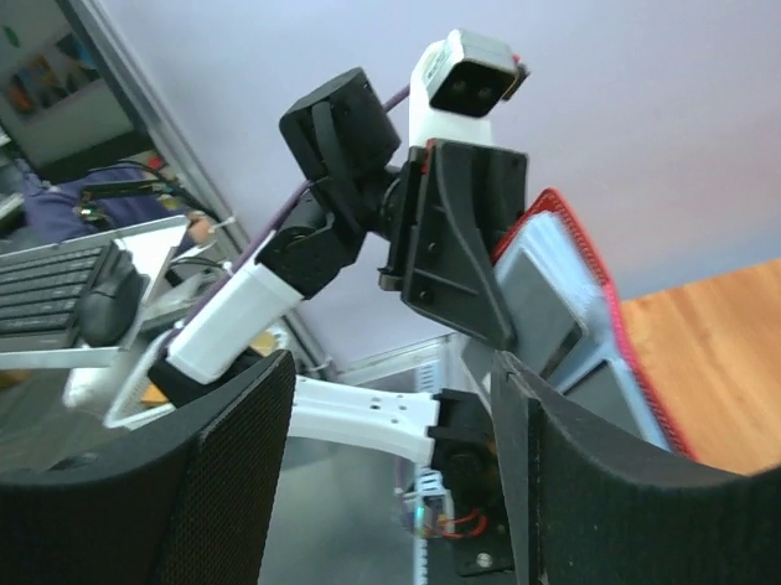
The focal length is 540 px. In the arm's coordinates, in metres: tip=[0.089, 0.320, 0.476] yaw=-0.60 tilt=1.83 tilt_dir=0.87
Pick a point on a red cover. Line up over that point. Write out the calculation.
Red cover: at (552, 203)
Going straight down, the gripper lands: below the picture
Error right in the picture ~ 0.066 m
Error up in the picture ~ 0.125 m
Picture right, in the arm's axes = (cos(yaw), sin(yaw)) = (cos(-0.60), sin(-0.60)) = (0.825, -0.565)
Picture up, in the arm's axes = (-sin(yaw), cos(yaw)) = (0.565, 0.825)
Move = error right * picture right + error up * picture up = 0.066 * (0.825, -0.565) + 0.125 * (0.565, 0.825) = (0.125, 0.066) m
New position = tip + move = (0.089, 0.320) + (0.125, 0.066) = (0.214, 0.386) m
Length of the move = sqrt(0.125**2 + 0.066**2) = 0.141 m
Lined up before moving (within 0.02 m)? 0.141 >= 0.02, so no
